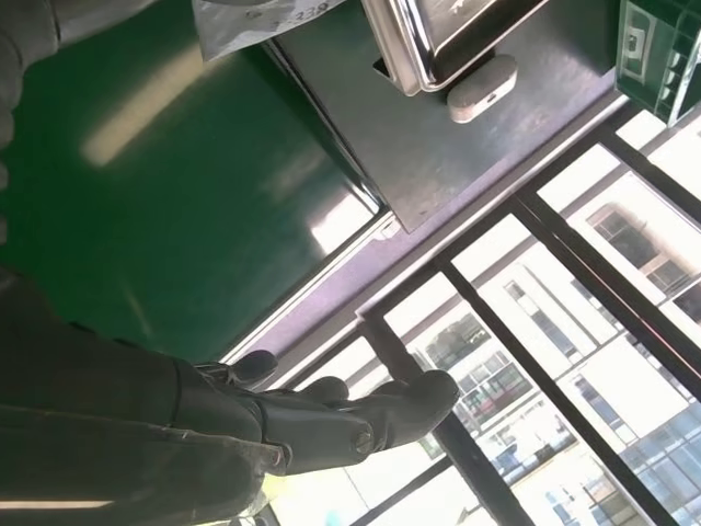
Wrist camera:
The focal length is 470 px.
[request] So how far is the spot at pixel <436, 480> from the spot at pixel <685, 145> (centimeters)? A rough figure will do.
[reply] roughly 197 cm
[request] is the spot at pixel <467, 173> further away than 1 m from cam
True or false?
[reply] False.
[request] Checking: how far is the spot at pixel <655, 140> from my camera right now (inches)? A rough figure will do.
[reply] Estimated at 91 in.
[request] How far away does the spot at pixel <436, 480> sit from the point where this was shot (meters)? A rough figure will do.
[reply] 2.24 m or so.
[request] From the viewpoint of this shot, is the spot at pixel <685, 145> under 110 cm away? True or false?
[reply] False.
